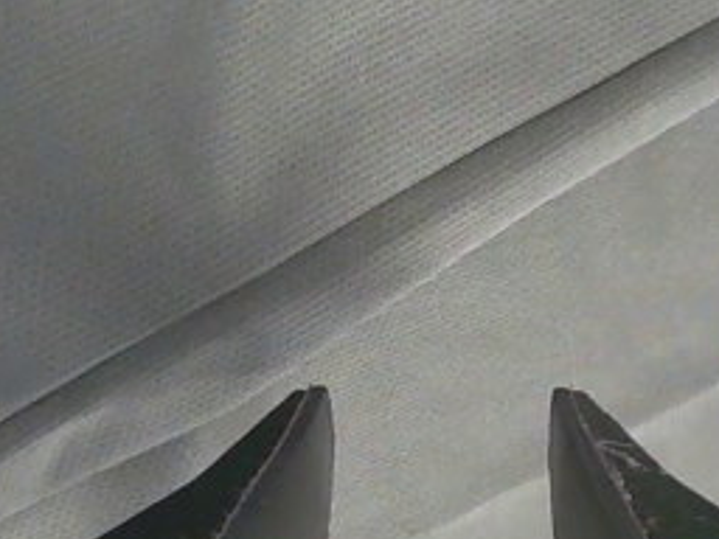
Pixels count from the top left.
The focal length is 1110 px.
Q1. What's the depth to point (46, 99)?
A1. about 13.9 centimeters

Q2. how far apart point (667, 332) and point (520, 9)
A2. about 7.8 centimeters

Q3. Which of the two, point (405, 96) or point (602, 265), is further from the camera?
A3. point (602, 265)

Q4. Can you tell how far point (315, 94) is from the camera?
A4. about 15.4 centimeters

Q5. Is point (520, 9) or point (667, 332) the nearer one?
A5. point (520, 9)

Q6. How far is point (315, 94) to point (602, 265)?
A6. about 6.8 centimeters

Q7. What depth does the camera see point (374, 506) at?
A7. about 19.5 centimeters

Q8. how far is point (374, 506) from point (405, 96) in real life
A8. about 7.6 centimeters

